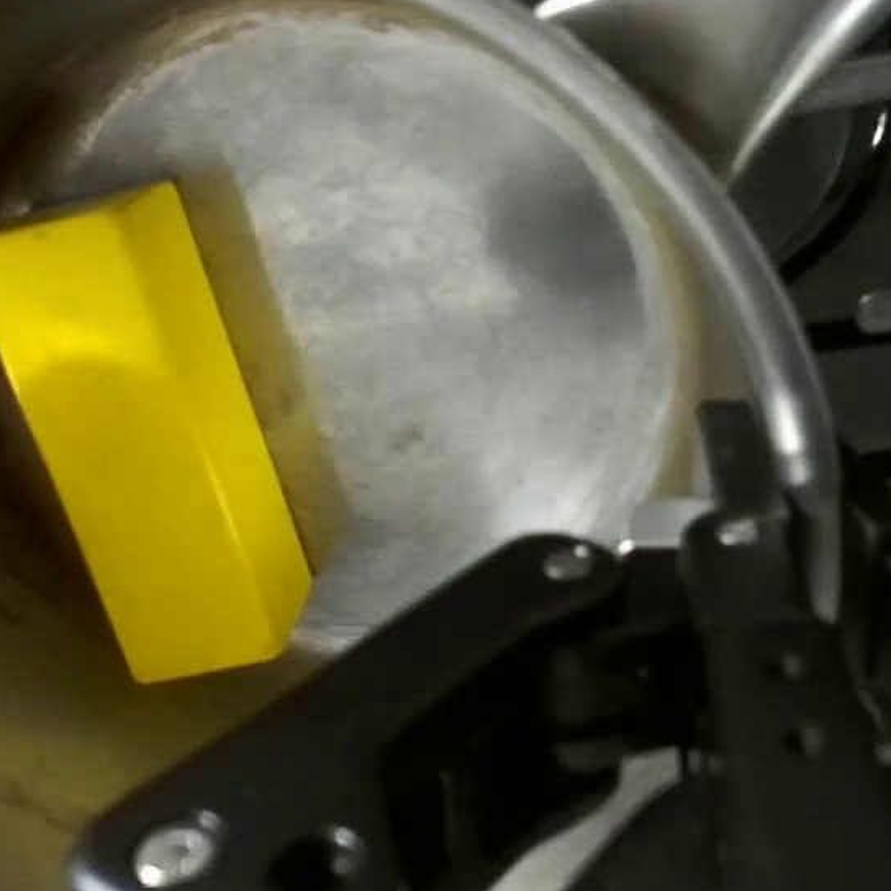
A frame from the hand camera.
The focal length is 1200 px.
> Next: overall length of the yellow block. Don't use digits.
Eight centimetres
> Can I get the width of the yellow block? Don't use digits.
Four centimetres
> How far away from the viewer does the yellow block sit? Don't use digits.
Twenty centimetres
